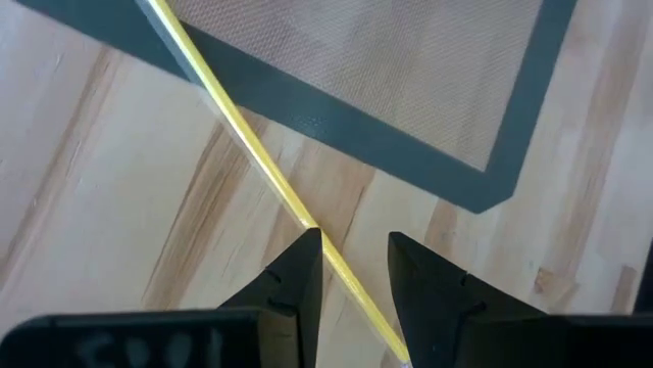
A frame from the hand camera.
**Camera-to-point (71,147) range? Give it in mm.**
157 mm

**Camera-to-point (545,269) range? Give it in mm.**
236 mm

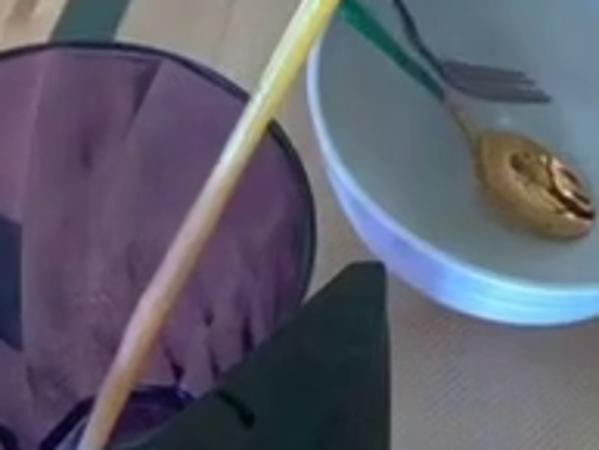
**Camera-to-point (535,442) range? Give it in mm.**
370 mm

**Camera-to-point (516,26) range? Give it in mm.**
386 mm

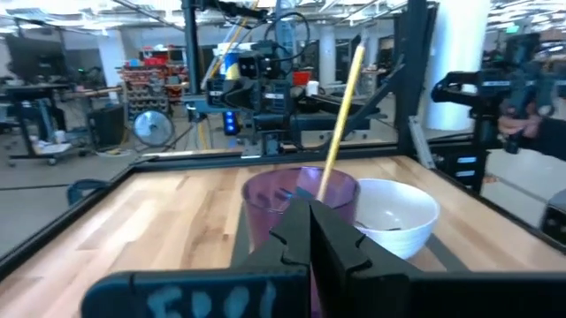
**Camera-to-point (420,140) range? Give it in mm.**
800 mm

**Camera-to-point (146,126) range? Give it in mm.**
3556 mm

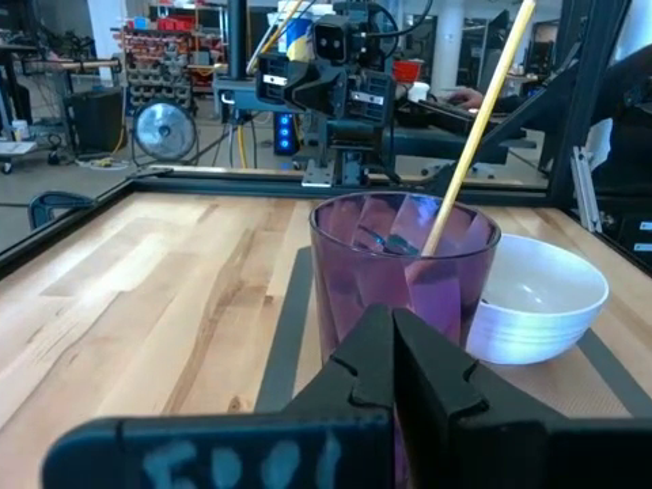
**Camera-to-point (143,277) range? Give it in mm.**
537 mm

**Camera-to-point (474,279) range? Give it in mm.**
204 mm

